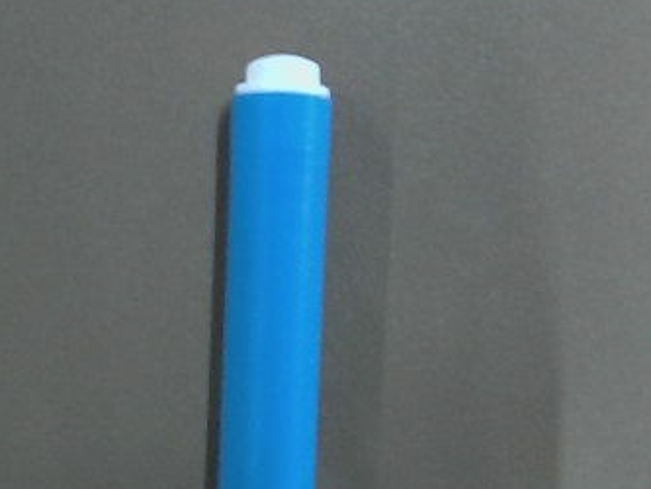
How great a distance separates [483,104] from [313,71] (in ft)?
0.10

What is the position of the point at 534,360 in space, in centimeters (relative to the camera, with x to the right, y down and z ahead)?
(3.5, 2.0, 15.9)

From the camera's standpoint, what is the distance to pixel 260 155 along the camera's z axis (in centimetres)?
13.8

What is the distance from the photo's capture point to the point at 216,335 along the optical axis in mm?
151

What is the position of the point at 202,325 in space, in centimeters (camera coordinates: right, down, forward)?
(-2.1, 1.4, 15.1)

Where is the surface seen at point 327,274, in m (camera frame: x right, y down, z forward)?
(0.000, 0.005, 0.153)

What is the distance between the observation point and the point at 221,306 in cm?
15.1

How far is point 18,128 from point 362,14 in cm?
6.0

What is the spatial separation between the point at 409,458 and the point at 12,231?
7.7cm

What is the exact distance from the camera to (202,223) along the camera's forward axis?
0.15 metres

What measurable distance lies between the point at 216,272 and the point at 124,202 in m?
0.02

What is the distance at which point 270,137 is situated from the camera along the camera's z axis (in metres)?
0.14

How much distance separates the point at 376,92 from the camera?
15.2cm

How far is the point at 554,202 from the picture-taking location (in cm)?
15.7

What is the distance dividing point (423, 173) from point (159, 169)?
0.145ft

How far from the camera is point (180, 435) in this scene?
0.15m

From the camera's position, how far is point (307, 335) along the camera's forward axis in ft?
0.46

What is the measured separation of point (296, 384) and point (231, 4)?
0.06m
